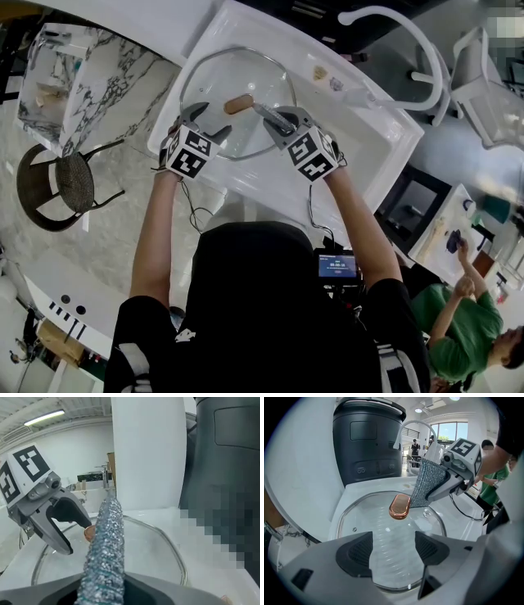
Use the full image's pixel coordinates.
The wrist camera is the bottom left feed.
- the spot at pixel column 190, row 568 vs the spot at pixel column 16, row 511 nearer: the spot at pixel column 16, row 511
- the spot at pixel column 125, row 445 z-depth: 0.316 m
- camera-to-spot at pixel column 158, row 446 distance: 0.339 m
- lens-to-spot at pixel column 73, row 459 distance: 3.738 m
